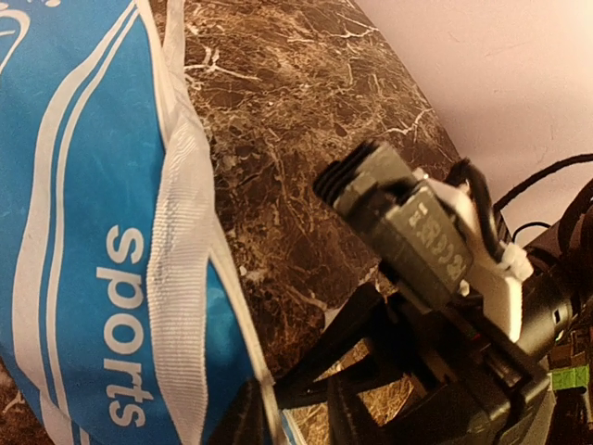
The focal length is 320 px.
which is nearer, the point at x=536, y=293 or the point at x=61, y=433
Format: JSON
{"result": "point at x=61, y=433"}
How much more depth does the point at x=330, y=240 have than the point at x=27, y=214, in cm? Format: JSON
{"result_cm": 15.0}
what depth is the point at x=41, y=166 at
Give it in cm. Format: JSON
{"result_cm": 10.2}
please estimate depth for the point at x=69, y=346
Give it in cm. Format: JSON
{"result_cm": 9.1}
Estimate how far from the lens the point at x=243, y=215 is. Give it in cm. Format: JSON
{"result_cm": 20.9}
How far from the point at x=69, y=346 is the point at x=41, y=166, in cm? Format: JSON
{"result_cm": 7.2}
